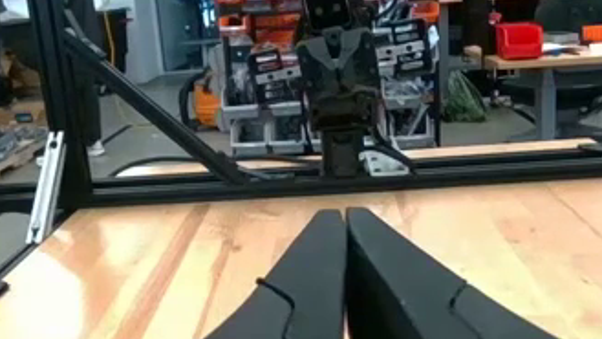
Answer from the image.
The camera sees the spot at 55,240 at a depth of 0.68 m.
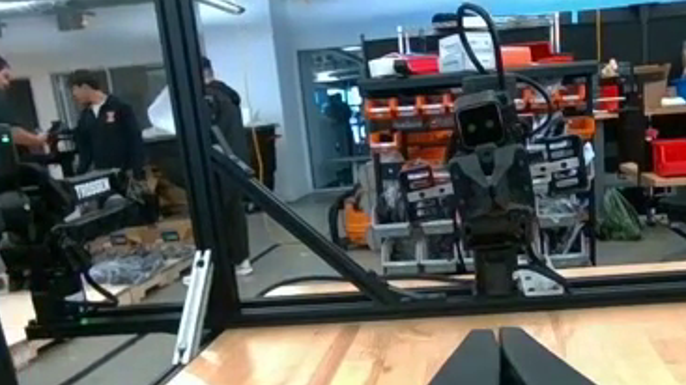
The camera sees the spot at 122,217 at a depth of 0.91 m.
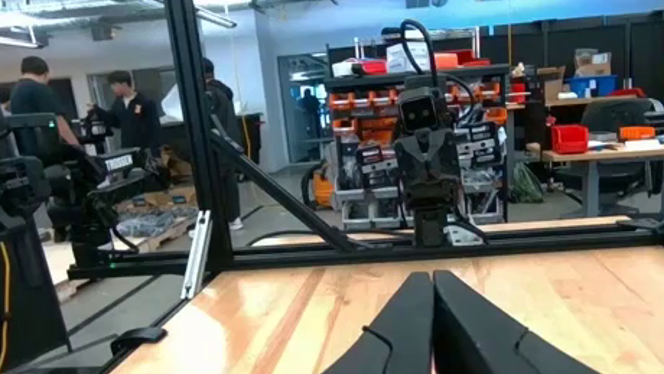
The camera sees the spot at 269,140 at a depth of 5.43 m.
